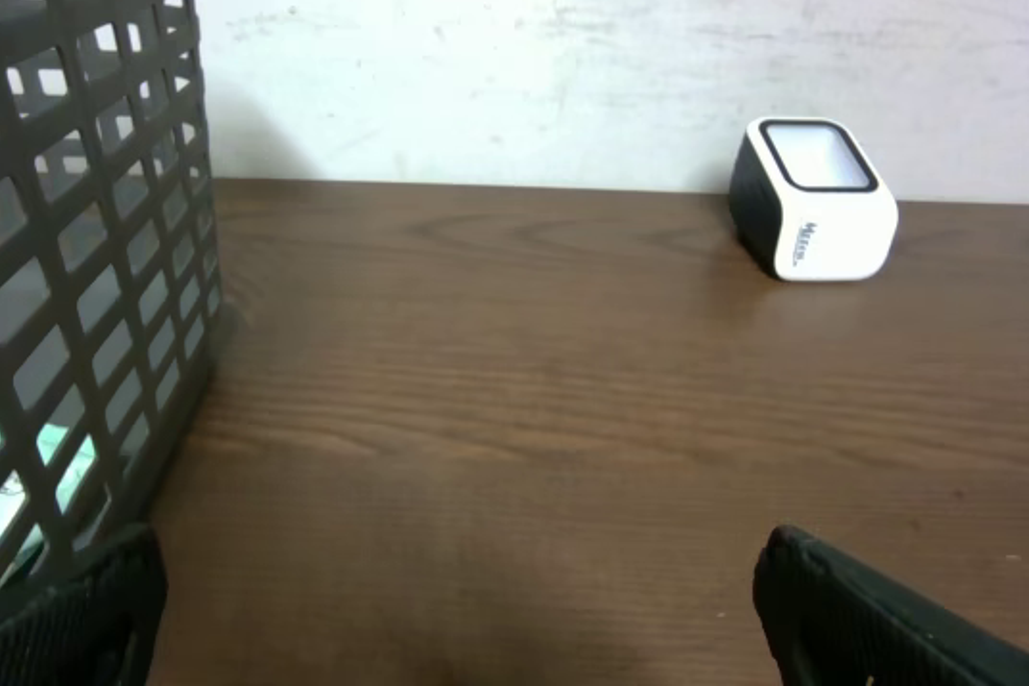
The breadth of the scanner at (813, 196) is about 119 mm.
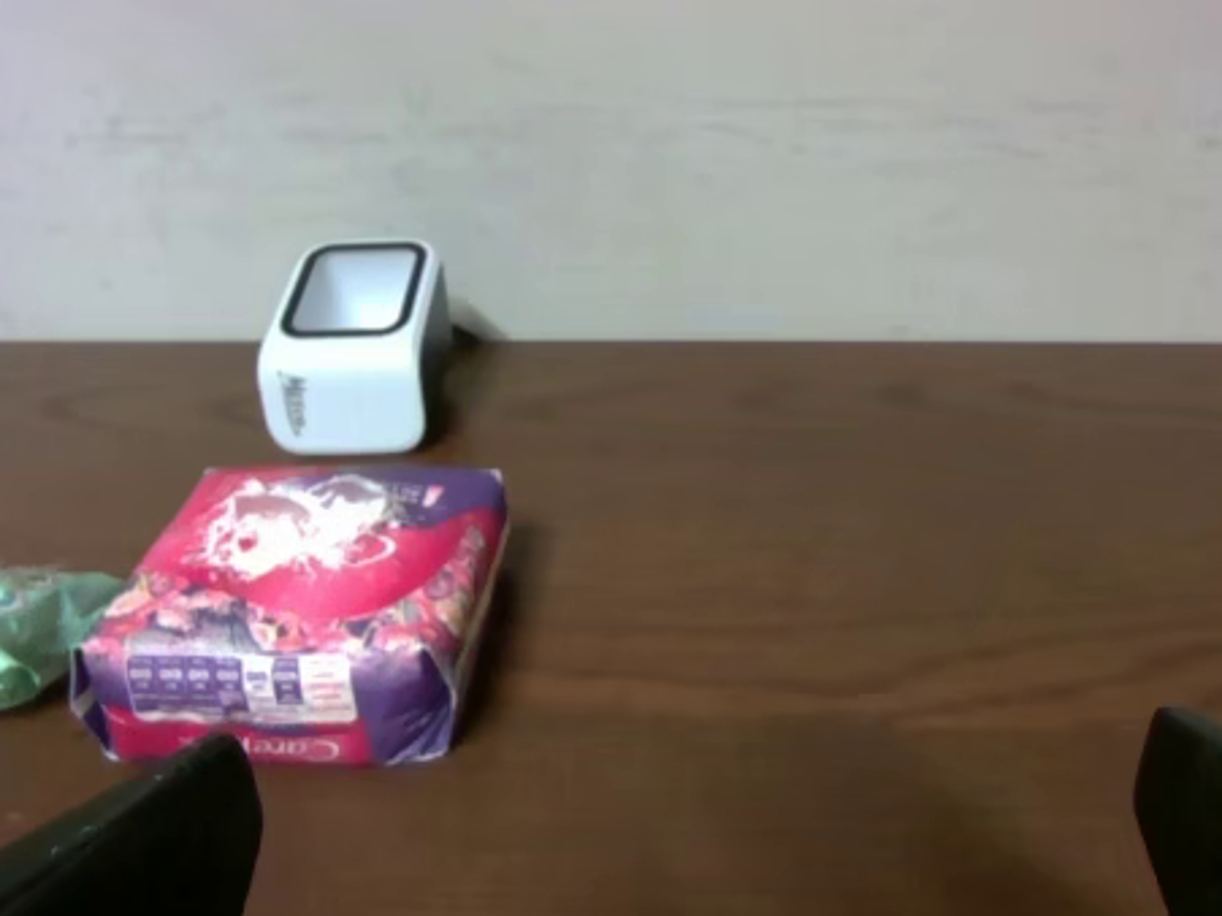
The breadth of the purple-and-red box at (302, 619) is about 123 mm.
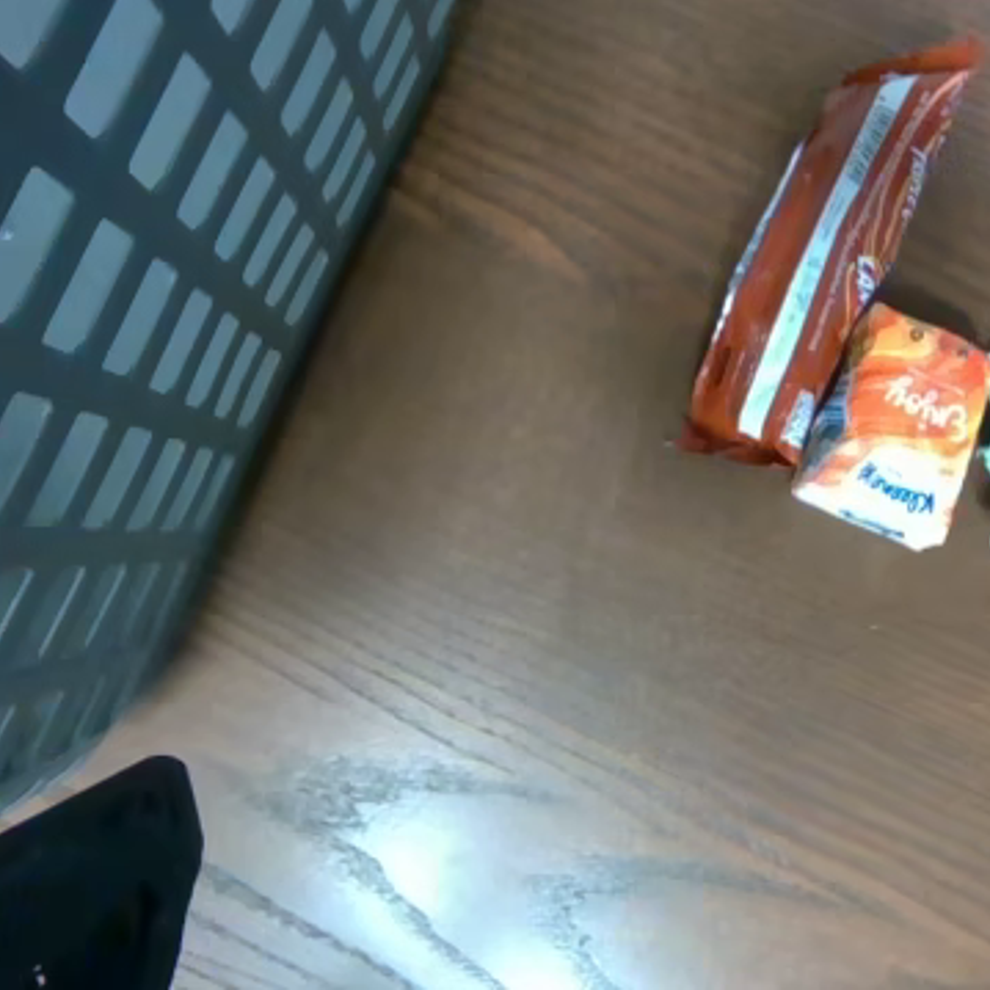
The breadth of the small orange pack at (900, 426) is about 53 mm.
